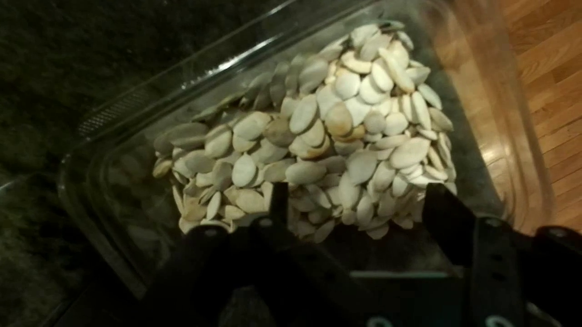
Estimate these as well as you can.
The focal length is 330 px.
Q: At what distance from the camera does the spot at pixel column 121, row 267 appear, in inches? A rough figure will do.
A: 9 inches
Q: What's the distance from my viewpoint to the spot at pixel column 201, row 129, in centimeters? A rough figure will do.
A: 17 centimeters
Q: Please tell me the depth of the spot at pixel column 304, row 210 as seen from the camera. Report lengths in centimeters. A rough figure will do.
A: 18 centimeters
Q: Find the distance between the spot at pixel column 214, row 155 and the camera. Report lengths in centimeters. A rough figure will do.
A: 17 centimeters
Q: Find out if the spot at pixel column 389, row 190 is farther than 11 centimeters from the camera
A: yes
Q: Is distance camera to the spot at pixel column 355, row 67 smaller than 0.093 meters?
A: no
